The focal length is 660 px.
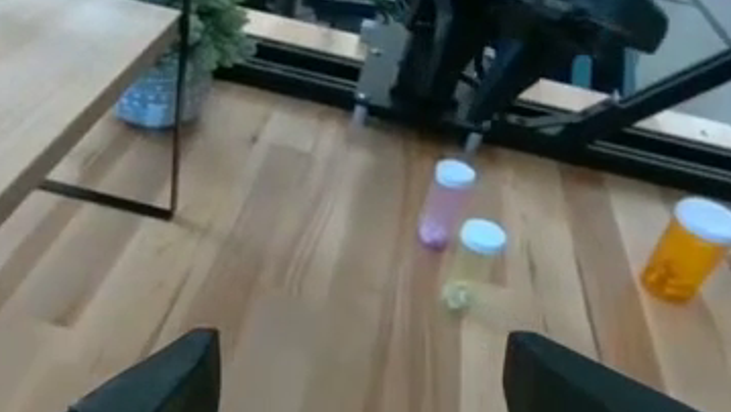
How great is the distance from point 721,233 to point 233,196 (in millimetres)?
337

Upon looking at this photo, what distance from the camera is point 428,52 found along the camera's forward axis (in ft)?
1.940

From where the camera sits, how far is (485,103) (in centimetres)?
56.4

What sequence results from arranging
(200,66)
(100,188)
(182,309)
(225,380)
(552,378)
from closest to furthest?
1. (552,378)
2. (225,380)
3. (182,309)
4. (100,188)
5. (200,66)

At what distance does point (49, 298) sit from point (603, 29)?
38.4 centimetres

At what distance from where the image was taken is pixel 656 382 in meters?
0.420

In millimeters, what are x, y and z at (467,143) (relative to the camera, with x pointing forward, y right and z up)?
(614, 91, 56)

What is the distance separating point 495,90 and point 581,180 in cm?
12.8

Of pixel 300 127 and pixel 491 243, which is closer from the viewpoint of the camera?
pixel 491 243

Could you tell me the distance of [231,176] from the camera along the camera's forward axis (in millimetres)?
503

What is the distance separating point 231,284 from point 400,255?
0.124 meters

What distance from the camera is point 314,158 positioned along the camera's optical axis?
55.0 centimetres

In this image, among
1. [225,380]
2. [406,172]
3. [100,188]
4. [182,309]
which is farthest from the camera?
[406,172]

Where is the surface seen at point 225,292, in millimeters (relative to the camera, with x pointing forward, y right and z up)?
(402, -88, -54)

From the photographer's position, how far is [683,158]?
66.8cm

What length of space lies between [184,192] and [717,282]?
0.412 metres

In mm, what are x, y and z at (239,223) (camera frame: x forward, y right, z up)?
(459, -89, -12)

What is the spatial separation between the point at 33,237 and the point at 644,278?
1.412ft

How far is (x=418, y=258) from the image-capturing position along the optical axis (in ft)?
1.547

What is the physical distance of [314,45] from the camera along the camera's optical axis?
70.5 cm

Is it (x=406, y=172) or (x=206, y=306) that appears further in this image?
(x=406, y=172)

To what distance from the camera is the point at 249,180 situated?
1.650ft

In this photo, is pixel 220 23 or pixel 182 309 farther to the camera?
pixel 220 23
